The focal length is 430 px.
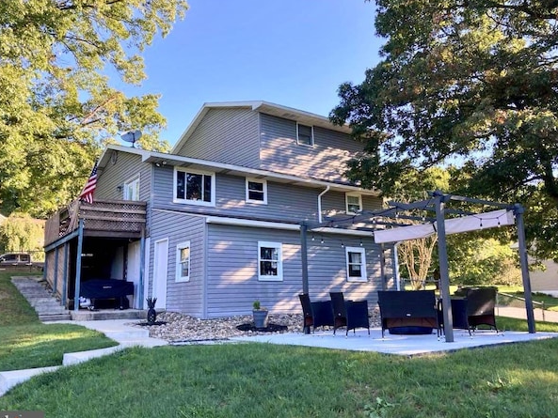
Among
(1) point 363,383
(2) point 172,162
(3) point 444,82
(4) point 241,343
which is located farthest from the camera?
(2) point 172,162

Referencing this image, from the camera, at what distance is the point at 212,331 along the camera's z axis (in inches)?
406

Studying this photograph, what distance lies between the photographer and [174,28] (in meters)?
21.7

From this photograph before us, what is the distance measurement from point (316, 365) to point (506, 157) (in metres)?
9.84

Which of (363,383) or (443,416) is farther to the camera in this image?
(363,383)

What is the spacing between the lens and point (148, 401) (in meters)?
4.28

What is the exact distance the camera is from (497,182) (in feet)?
40.6

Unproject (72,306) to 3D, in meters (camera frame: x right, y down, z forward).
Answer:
(-6.66, 3.16, 13.90)

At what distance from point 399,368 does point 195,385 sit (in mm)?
2230

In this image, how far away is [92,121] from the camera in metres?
21.9

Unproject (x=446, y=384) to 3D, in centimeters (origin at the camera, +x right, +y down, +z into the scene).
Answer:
(165, 173, 429)

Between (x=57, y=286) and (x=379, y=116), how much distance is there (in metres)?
12.7

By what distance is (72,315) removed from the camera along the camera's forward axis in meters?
12.5

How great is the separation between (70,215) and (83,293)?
2.59 metres

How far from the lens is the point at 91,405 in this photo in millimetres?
4331

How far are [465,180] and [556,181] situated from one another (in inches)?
100

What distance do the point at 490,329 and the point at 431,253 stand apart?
49.9 feet

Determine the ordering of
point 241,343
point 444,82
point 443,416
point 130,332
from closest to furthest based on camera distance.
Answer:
point 443,416 < point 241,343 < point 130,332 < point 444,82

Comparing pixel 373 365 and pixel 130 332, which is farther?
pixel 130 332

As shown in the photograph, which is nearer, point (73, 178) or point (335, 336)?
point (335, 336)

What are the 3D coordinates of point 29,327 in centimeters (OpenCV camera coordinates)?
(-587, 279, 1011)

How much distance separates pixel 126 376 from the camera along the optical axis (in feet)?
17.2

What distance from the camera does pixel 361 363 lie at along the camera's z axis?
5112 millimetres
